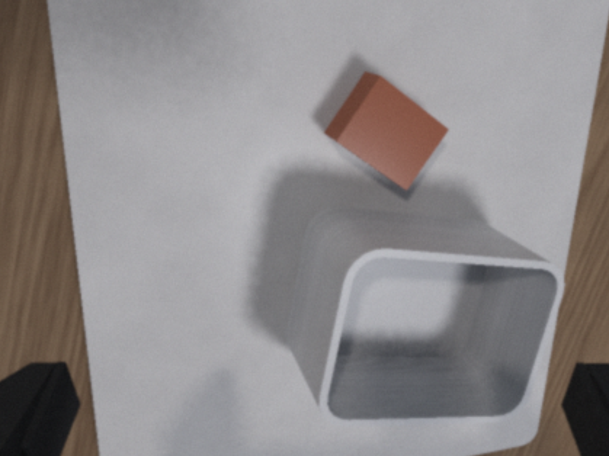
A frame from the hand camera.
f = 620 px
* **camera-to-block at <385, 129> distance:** 252 millimetres
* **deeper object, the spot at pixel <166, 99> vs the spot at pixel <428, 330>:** the spot at pixel <428, 330>
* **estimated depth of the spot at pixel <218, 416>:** 296 millimetres
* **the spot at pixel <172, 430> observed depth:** 292 millimetres
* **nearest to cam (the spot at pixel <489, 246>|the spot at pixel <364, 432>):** the spot at pixel <489, 246>
